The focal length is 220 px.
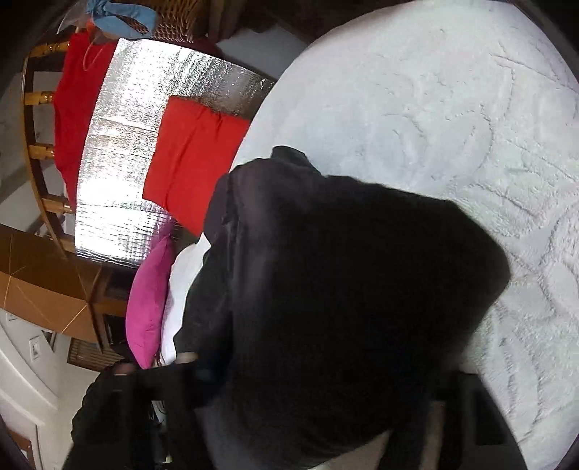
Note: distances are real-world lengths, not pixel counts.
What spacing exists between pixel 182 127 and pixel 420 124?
0.687m

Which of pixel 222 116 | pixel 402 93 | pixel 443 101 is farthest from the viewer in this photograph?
pixel 222 116

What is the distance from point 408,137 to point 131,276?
117.1 centimetres

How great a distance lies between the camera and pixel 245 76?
58.2 cm

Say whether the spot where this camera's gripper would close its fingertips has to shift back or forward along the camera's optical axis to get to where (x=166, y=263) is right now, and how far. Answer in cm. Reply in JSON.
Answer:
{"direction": "forward", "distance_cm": 50.8}

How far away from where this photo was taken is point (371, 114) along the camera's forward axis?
0.131 m

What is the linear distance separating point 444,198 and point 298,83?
0.290 meters

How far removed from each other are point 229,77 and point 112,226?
0.760 m

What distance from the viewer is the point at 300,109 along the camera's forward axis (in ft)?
0.736

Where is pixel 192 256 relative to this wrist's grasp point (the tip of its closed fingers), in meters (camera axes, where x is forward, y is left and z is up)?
(0.421, 0.269, 0.030)

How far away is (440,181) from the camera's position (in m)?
0.088

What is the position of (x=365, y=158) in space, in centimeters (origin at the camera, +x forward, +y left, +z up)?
(13.2, -4.8, 6.3)

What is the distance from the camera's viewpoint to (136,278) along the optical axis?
610mm

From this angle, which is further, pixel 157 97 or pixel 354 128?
pixel 157 97

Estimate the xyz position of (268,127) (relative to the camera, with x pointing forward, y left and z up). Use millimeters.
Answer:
(309, 39, 201)

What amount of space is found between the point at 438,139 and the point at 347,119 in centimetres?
8.6

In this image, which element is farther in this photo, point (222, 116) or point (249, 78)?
point (249, 78)

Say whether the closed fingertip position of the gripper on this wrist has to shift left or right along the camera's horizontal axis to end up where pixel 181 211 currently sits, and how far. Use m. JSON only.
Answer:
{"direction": "left", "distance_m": 0.358}

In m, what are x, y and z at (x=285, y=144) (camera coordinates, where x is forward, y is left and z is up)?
(0.236, 0.009, 0.128)

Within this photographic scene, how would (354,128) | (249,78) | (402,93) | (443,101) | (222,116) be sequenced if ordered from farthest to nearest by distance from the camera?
1. (249,78)
2. (222,116)
3. (354,128)
4. (402,93)
5. (443,101)

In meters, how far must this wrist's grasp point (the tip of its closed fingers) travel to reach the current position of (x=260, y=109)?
0.445

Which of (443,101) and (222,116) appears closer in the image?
(443,101)

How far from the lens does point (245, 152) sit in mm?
388

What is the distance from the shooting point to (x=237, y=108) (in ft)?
2.137

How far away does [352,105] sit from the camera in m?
0.150

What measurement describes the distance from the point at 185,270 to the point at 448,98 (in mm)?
606

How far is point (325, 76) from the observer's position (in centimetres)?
19.3
